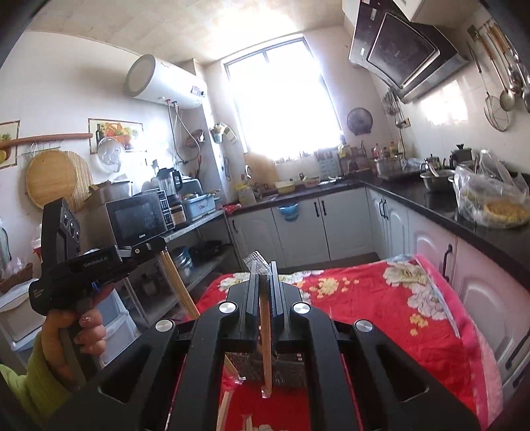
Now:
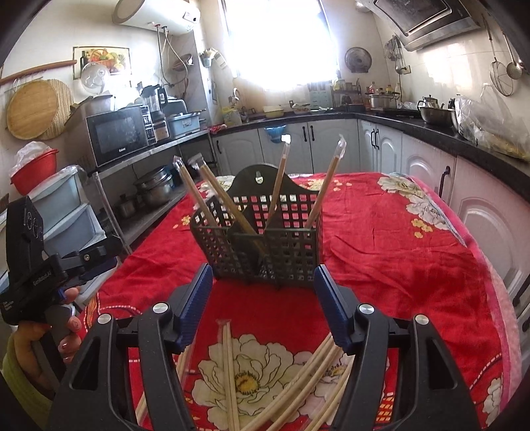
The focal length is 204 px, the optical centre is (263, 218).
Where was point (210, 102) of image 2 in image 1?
[224, 179]
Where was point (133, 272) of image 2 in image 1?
hidden
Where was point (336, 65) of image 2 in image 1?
[339, 130]
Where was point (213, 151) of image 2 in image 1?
[230, 231]
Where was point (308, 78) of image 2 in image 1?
[315, 148]
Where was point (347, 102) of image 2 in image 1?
[355, 169]
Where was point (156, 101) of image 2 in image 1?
[171, 184]
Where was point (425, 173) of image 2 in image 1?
[430, 249]
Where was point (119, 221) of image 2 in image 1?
[142, 301]
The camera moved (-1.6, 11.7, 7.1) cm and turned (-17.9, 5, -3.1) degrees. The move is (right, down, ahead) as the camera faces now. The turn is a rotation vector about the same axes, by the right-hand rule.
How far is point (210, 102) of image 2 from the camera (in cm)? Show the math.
In image 1: (224, 179)
Lens distortion: too large to triangulate
Depth by eye ≈ 183.5 cm
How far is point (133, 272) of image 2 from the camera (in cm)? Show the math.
In image 1: hidden, so can't triangulate
Depth by eye ≈ 37.1 cm
